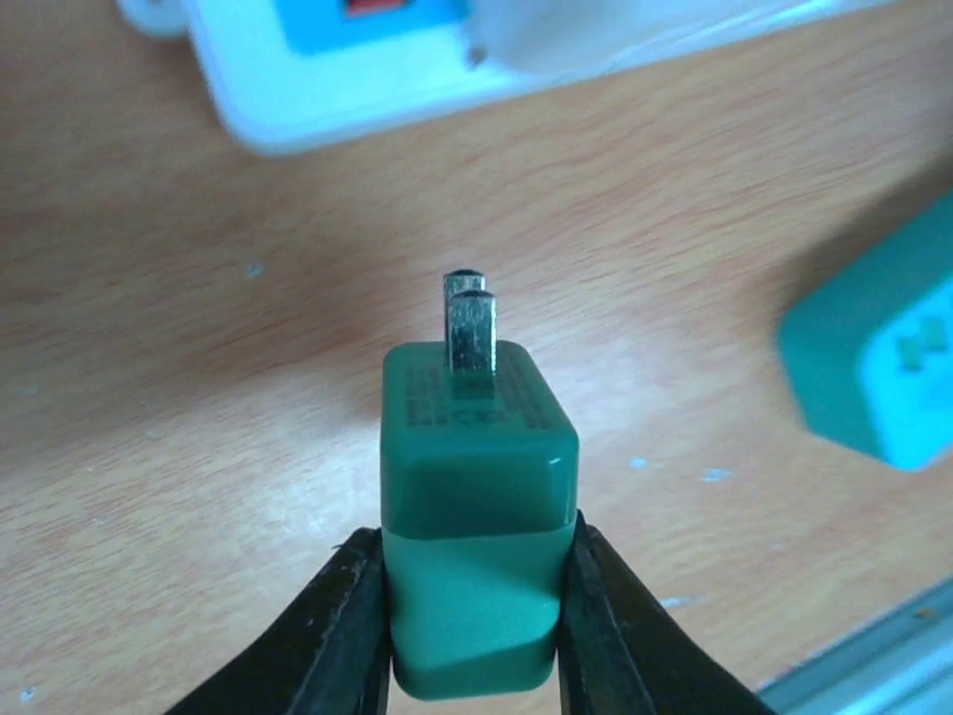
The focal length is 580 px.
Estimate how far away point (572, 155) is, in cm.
14.5
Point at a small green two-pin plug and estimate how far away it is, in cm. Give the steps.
Position in the image: (478, 438)
Edges: (381, 485), (575, 485)
Size in pixels = 575 − 381 = 194 px
Actual size ≈ 2.6 cm
Depth = focal length × actual size ÷ size in pixels = 580 × 2.6 ÷ 194 = 7.8 cm
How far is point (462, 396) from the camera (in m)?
0.085
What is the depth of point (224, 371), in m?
0.133
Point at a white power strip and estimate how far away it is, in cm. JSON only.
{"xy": [286, 97], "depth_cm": 9.7}
